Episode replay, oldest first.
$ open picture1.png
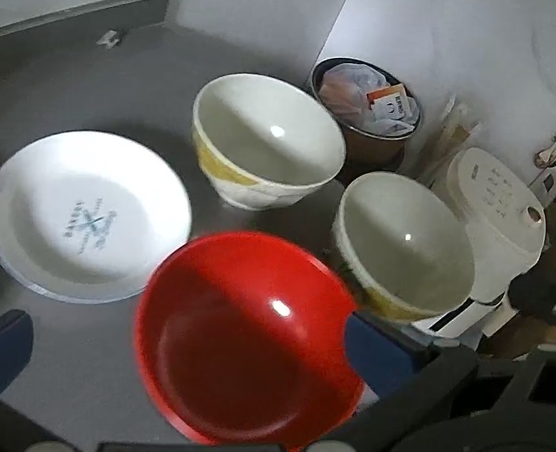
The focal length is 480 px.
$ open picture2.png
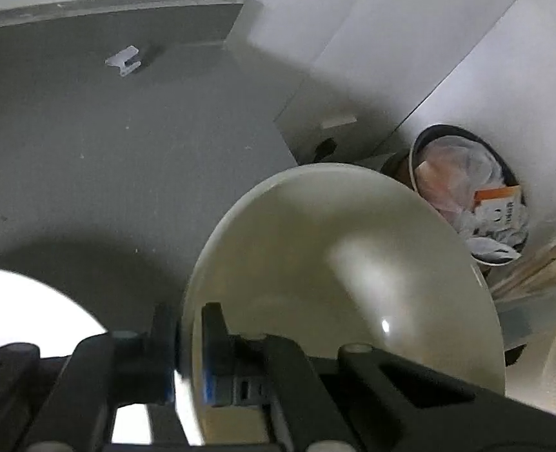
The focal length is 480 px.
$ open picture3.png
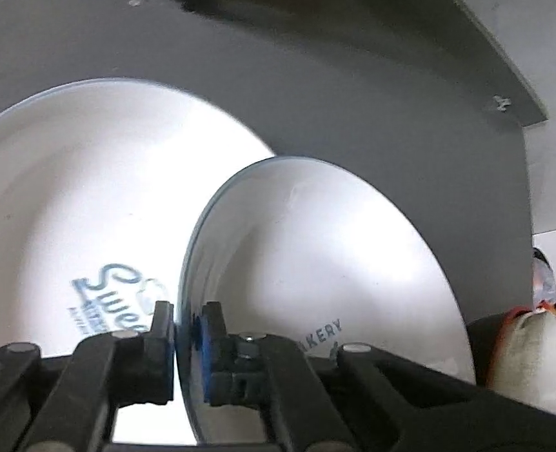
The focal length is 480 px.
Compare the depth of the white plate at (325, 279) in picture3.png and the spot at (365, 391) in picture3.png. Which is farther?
the white plate at (325, 279) in picture3.png
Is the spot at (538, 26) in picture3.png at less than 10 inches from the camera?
no
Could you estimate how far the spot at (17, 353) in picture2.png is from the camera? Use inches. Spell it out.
three inches
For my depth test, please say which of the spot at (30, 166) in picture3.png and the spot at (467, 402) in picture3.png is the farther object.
the spot at (30, 166) in picture3.png
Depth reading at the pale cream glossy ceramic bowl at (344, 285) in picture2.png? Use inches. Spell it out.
nine inches
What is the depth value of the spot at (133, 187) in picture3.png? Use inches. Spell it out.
nine inches
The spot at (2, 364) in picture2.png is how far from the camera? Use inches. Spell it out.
three inches
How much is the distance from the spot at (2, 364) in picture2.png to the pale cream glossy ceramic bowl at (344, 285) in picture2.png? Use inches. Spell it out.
seven inches
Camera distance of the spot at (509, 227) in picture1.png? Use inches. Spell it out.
twenty-five inches
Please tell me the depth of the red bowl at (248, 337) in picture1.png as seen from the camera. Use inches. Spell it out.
fifteen inches
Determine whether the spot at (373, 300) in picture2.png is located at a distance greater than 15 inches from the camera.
no
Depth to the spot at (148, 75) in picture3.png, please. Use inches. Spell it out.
ten inches
